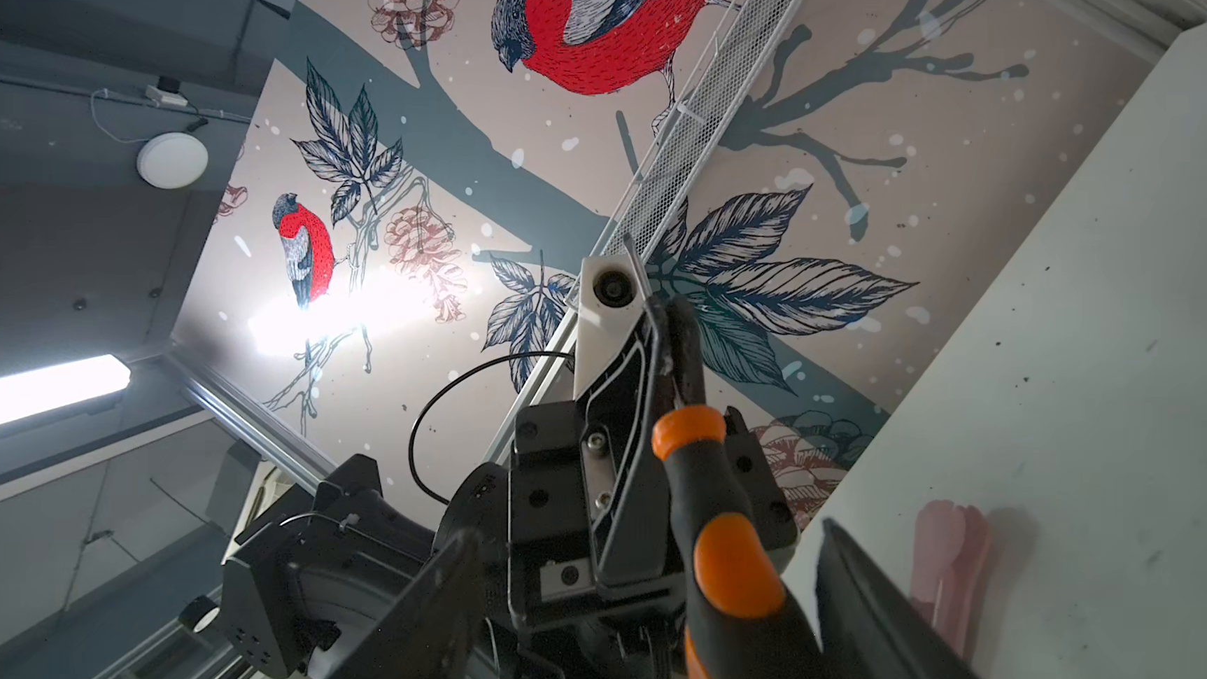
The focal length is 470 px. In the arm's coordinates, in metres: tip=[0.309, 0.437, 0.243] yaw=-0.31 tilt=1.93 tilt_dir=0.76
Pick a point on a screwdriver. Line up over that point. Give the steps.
Screwdriver: at (729, 573)
Going straight down, the gripper lands at: (694, 592)
Offset right in the picture ≈ 0.008 m
Offset up in the picture ≈ -0.002 m
Picture right, in the arm's axes = (cos(yaw), sin(yaw)) = (cos(-0.31), sin(-0.31)) = (0.952, -0.305)
Picture up, in the arm's axes = (-sin(yaw), cos(yaw)) = (0.305, 0.952)
Move = offset right · picture right + offset up · picture up = 0.008 · (0.952, -0.305) + (-0.002) · (0.305, 0.952) = (0.007, -0.004) m
Target = tip + move = (0.309, 0.437) + (0.007, -0.004) = (0.316, 0.433) m
Length of the move = √(0.007² + (-0.004)²) = 0.008 m
Lined up before the move (within 0.02 m)? 0.008 < 0.02, so yes
